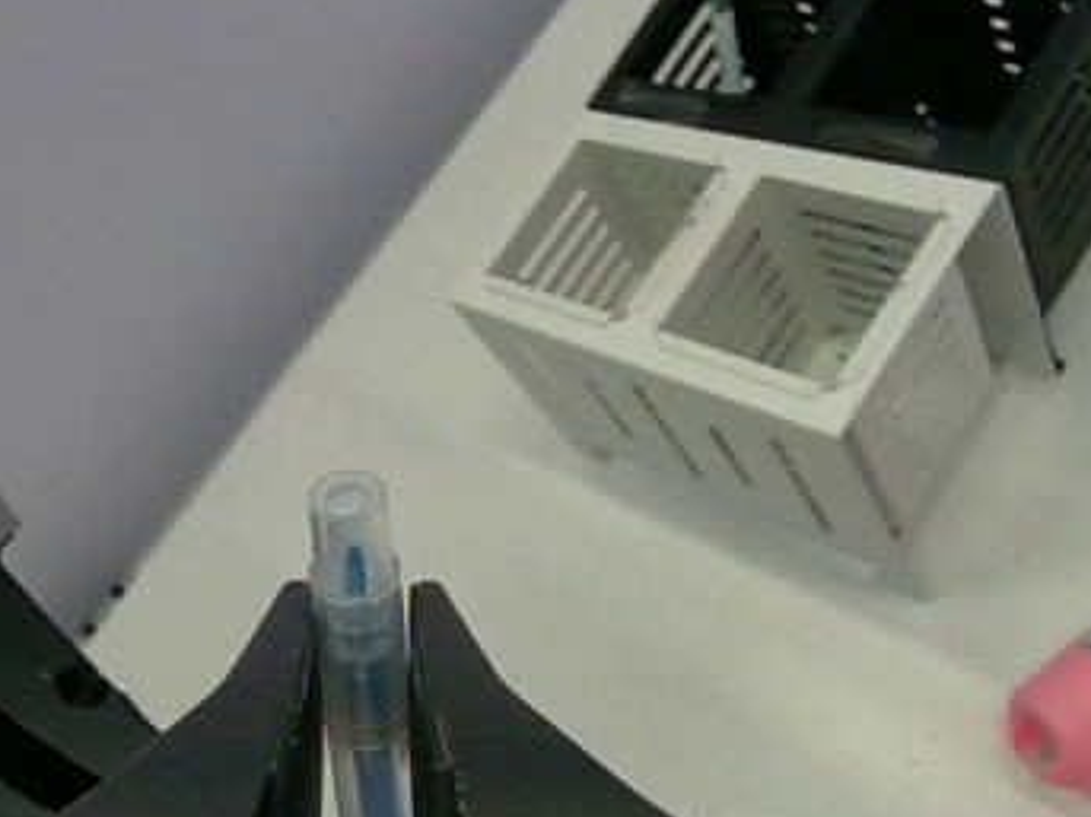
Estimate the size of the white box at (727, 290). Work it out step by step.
Actual span ≈ 20.0 cm
Endpoints: (524, 203), (986, 402)
Apparent span = sqrt((986 - 524)^2 + (402 - 203)^2) = 503 px
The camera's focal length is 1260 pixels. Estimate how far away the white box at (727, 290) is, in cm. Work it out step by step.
Depth = focal length * actual span / apparent span = 1260 * 20.0 / 503 = 50.1 cm
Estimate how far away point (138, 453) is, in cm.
78.2
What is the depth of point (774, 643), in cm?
51.4
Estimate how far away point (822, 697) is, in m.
0.492
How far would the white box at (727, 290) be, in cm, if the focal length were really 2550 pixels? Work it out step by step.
Depth = focal length * actual span / apparent span = 2550 * 20.0 / 503 = 101.4 cm
